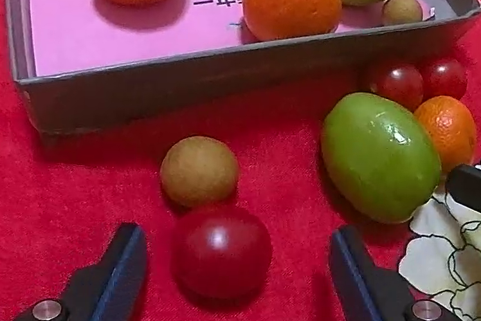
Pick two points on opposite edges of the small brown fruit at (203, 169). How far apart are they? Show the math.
Real span: about 2.7 cm
Edge pixels: (160, 179), (238, 162)
Apparent span = sqrt((238 - 160)^2 + (179 - 162)^2) = 80 px
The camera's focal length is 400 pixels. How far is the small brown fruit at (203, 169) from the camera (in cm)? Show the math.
Distance = focal length * real span / apparent span = 400 * 2.7 / 80 = 13.5 cm
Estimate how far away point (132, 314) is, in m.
0.116
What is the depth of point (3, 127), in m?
0.130
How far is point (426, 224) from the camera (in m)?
0.159
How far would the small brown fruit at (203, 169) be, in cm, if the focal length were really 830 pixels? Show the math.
Distance = focal length * real span / apparent span = 830 * 2.7 / 80 = 28.0 cm
